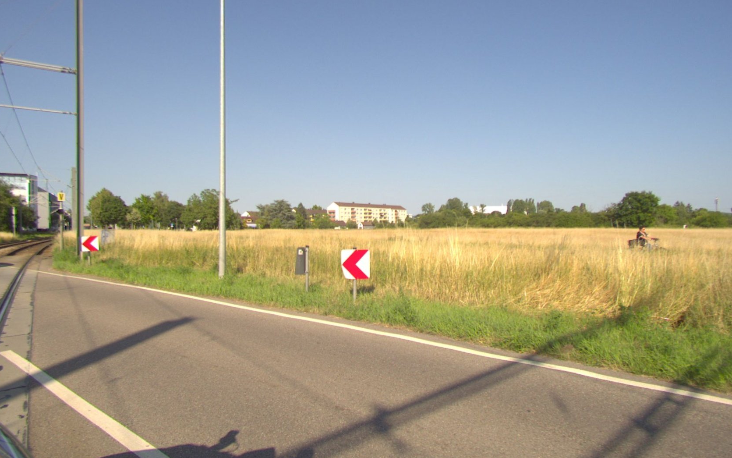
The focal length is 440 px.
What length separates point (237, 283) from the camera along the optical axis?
9.07 meters

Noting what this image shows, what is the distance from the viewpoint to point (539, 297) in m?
7.14

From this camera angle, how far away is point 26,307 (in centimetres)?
790

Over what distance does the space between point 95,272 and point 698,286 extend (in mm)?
14703

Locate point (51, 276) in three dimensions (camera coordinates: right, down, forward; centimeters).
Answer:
(-960, 140, 1306)

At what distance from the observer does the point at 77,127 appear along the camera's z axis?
1681 cm

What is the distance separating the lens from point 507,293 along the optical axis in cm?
673

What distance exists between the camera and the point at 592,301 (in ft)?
21.6

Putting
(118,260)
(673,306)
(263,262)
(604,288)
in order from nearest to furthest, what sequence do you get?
(673,306) → (604,288) → (263,262) → (118,260)

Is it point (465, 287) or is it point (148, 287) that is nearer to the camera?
point (465, 287)

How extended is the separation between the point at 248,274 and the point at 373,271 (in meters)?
3.95

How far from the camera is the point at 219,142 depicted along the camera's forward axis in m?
10.1

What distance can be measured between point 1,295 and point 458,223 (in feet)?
32.7

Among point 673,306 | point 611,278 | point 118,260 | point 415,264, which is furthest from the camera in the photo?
point 118,260

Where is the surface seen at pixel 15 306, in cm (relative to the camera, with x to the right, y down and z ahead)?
(-663, 142, 807)

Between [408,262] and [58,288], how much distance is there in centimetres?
847

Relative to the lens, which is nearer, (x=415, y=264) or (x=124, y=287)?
(x=415, y=264)

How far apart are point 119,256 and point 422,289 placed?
42.9 feet

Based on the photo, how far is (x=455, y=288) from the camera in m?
7.57

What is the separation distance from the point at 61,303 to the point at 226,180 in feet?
13.5

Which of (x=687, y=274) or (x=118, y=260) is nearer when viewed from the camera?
(x=687, y=274)

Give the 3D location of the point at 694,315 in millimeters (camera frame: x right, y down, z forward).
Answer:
(4419, 1131, 6043)

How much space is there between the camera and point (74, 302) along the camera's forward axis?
8188mm
